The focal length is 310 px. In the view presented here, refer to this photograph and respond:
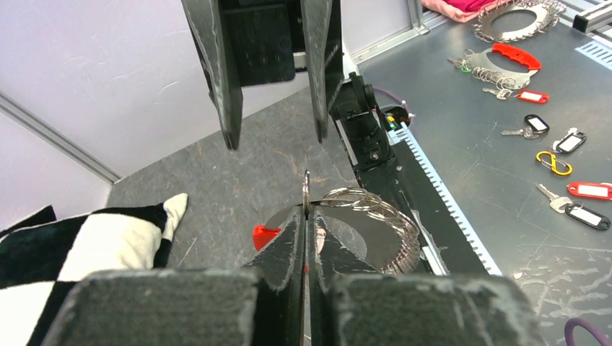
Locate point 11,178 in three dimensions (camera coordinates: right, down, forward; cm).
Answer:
(-70.4, 1.0, 72.8)

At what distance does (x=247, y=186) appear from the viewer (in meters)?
0.714

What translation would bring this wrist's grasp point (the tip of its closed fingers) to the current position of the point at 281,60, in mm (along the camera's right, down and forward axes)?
(-18, -95, 60)

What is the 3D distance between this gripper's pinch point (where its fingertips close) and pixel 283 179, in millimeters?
535

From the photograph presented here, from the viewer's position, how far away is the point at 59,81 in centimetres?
76.6

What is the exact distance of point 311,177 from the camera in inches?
25.60

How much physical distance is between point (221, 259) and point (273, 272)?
1.906 feet

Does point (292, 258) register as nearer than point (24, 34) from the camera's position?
Yes

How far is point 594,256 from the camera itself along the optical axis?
0.382 metres

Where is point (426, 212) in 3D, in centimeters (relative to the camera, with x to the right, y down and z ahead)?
(18.6, 6.2, 50.2)

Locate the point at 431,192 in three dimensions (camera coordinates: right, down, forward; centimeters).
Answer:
(20.1, 3.0, 51.9)

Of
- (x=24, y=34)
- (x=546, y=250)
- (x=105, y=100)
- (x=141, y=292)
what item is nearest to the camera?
(x=141, y=292)

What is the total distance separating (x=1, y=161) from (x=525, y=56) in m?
1.162

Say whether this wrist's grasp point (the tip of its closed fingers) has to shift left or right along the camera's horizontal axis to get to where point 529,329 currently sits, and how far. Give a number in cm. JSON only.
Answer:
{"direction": "right", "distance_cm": 2.3}

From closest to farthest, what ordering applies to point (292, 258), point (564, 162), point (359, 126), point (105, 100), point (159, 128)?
point (292, 258) < point (564, 162) < point (359, 126) < point (105, 100) < point (159, 128)

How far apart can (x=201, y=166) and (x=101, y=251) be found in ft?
1.085

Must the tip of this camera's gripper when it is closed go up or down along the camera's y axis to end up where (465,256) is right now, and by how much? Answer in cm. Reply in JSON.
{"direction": "down", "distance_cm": 9.8}

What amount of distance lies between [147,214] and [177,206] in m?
0.086

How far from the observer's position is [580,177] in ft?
1.448

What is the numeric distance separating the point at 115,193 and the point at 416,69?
0.905 m

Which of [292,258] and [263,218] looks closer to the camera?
[292,258]

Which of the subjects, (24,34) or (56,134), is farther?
(56,134)

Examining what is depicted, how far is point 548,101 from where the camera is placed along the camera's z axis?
535 mm

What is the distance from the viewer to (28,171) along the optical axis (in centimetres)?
76.5

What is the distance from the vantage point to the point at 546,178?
0.460 metres

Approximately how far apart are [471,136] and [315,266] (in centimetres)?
56.0

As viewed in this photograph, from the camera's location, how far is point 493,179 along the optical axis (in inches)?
19.35
